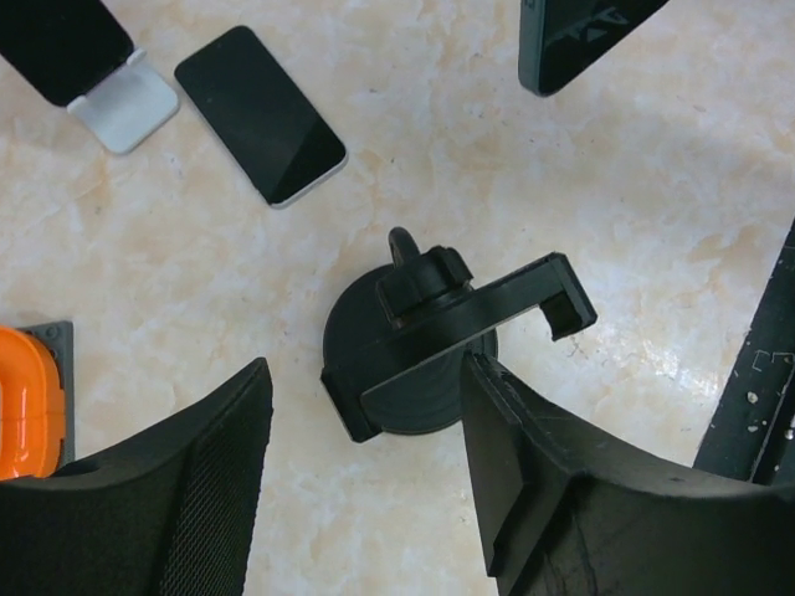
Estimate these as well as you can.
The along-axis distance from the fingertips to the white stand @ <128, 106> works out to 29.3 cm.
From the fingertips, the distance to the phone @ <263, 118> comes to 30.1 cm.
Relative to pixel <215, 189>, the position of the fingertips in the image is lower.
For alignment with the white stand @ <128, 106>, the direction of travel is left.
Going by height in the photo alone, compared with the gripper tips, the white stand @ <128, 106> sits higher.
